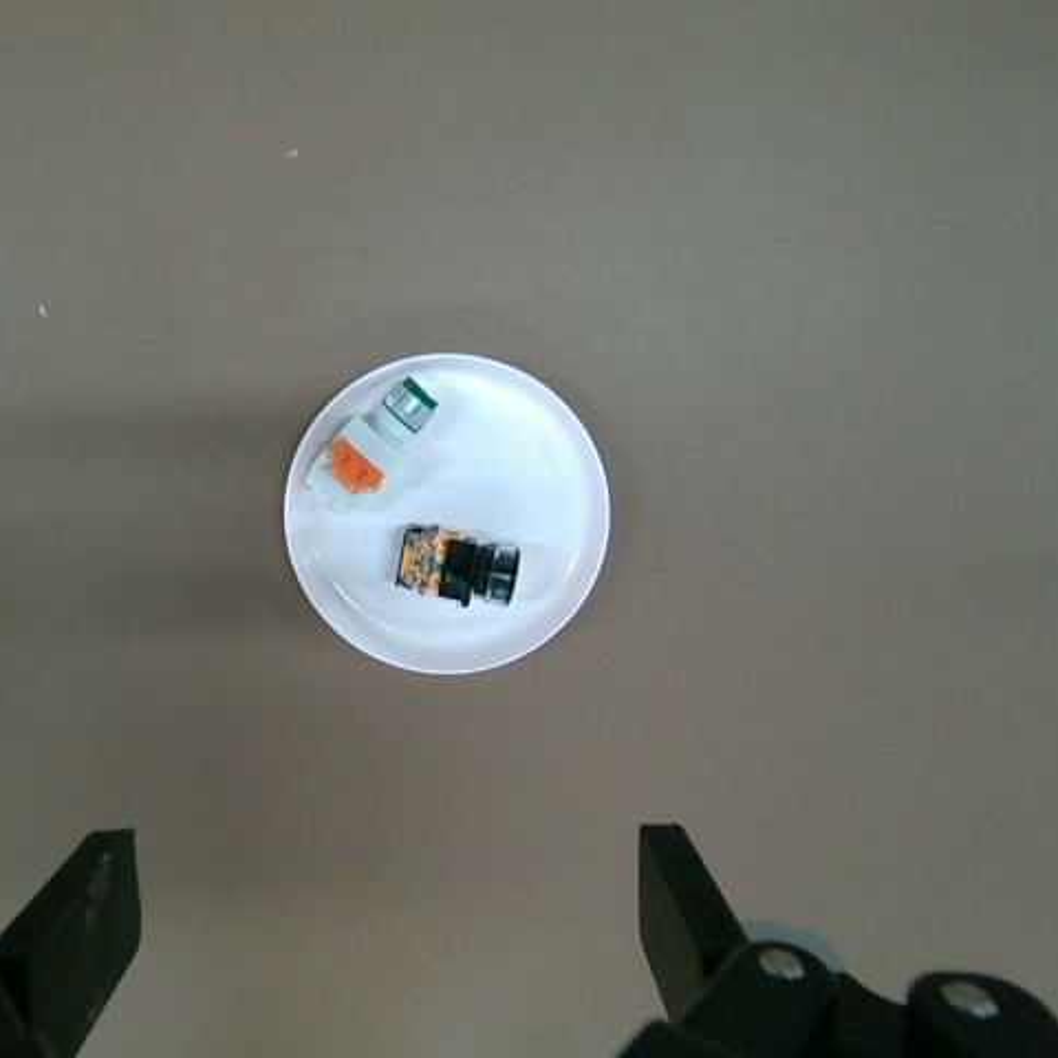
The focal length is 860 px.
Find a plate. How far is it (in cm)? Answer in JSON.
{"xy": [505, 468], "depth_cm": 48.9}
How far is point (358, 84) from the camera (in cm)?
45.5
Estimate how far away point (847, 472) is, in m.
0.492
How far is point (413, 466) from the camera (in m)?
0.492
